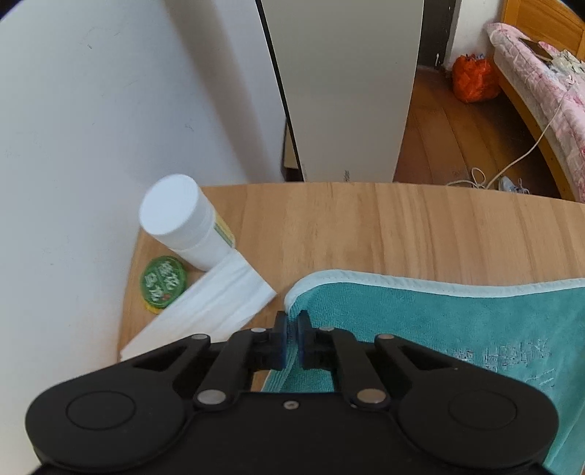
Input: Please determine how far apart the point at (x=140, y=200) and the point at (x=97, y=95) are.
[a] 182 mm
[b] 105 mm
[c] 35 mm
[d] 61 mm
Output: b
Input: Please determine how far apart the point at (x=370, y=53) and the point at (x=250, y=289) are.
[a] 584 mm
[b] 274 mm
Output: b
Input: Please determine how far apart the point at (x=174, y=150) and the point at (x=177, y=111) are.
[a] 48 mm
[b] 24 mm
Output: a
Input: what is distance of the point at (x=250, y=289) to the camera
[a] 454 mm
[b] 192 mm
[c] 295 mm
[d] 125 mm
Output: b
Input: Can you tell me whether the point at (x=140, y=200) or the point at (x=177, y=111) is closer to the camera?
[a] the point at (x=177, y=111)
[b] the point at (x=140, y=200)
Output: b
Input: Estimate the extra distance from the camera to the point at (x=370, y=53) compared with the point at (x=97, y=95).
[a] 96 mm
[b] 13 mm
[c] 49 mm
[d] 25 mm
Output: a
